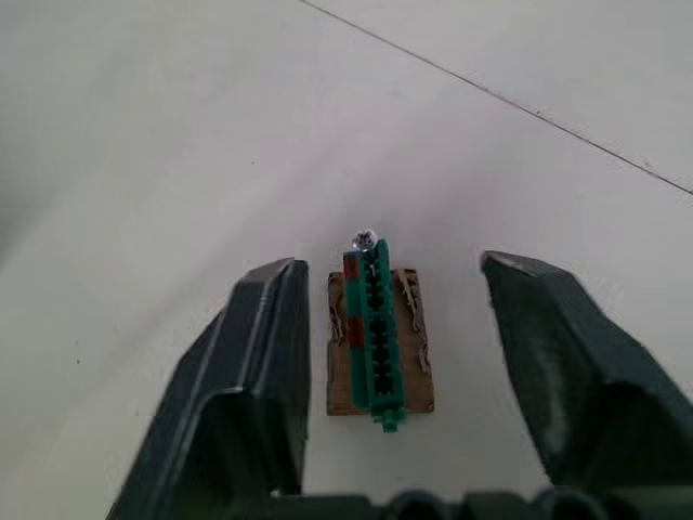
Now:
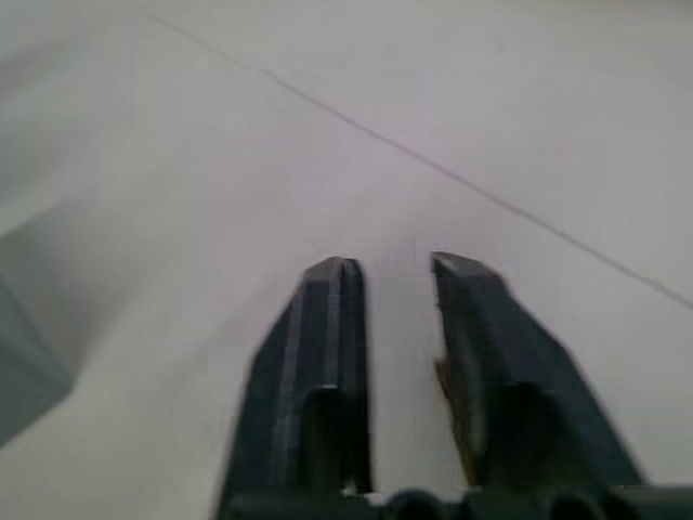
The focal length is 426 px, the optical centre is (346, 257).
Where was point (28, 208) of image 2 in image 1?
out of view
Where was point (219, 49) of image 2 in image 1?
out of view
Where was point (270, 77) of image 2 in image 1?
out of view
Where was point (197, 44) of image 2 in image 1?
out of view
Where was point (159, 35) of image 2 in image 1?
out of view
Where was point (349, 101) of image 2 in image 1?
out of view
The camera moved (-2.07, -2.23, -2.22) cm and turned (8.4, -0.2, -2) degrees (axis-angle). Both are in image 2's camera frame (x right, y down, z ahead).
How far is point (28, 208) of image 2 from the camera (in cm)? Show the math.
Same point in image 1: out of view, so can't triangulate
Depth by eye ≈ 19.4 cm
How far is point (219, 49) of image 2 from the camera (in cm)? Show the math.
Same point in image 1: out of view, so can't triangulate
Depth by eye ≈ 29.3 cm
